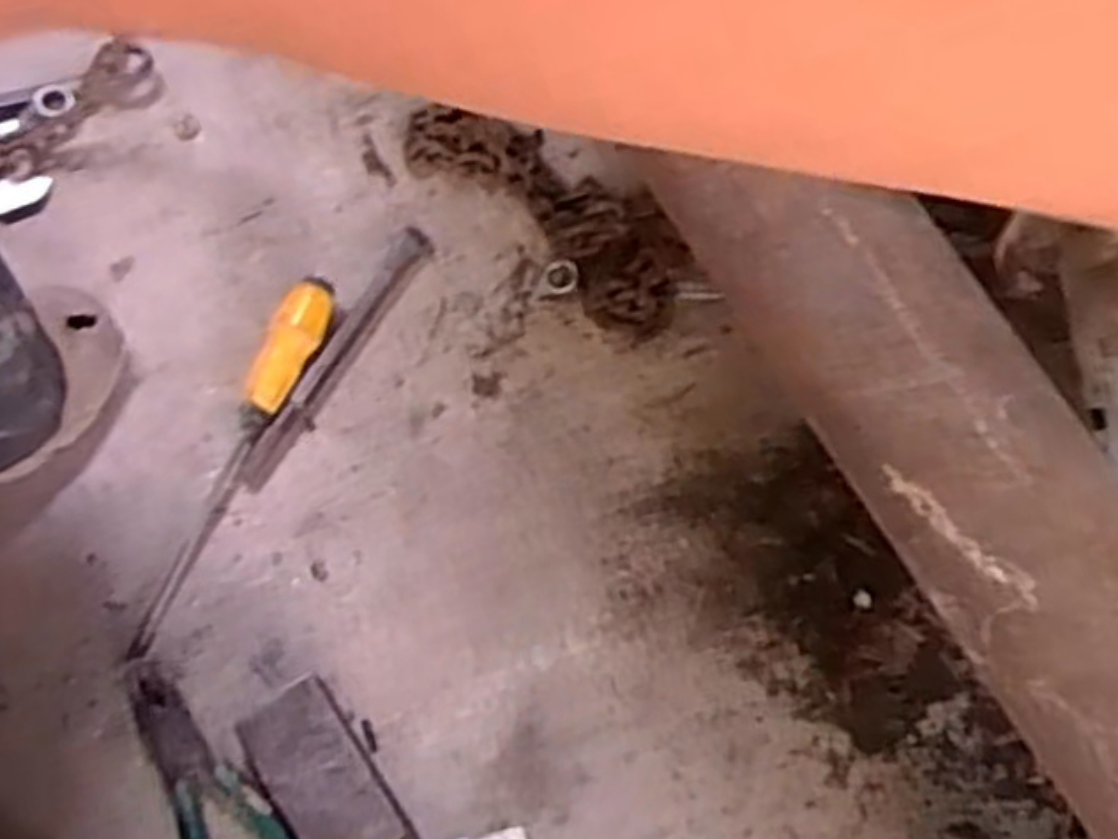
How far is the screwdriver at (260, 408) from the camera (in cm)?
71.5
